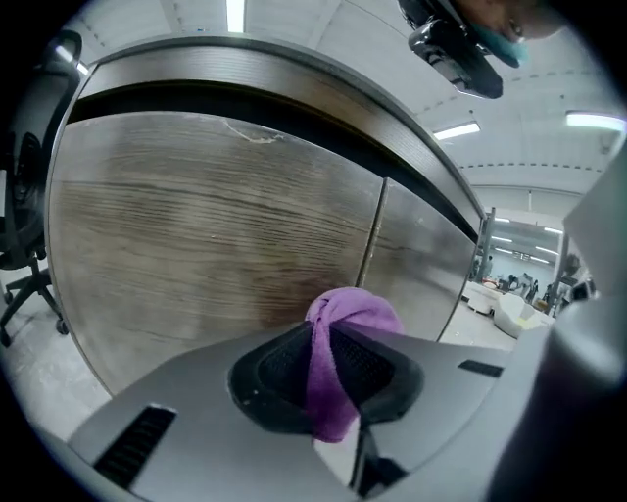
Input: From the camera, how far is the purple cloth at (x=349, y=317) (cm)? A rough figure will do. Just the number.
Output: 11
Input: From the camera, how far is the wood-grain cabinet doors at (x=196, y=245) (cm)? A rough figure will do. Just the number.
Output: 9
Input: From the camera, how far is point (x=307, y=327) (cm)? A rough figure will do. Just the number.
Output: 9
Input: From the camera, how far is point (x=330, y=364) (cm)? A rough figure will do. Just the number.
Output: 10
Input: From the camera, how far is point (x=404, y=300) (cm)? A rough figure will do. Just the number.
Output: 19
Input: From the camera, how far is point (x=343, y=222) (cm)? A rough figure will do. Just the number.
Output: 13
